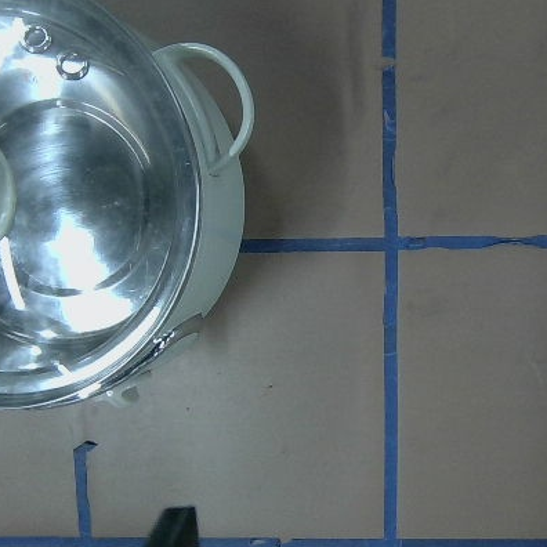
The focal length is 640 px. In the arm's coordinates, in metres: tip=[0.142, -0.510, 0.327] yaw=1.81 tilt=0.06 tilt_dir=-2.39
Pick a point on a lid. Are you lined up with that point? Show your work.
Lid: at (49, 183)
Where the gripper would land: (372, 337)
Offset right in the picture ≈ -0.213 m
Offset up in the picture ≈ 0.116 m
Picture right, in the arm's axes = (cos(yaw), sin(yaw)) = (cos(1.81), sin(1.81)) = (-0.237, 0.972)
Picture up, in the arm's axes = (-sin(yaw), cos(yaw)) = (-0.972, -0.237)
Move = offset right × picture right + offset up × picture up = -0.213 × (-0.237, 0.972) + 0.116 × (-0.972, -0.237) = (-0.062, -0.235) m
New position = tip + move = (0.142, -0.510) + (-0.062, -0.235) = (0.080, -0.745) m
Distance to move = √((-0.062)² + (-0.235)²) = 0.243 m
Lined up (within 0.02 m)? 0.243 ≥ 0.02, so no
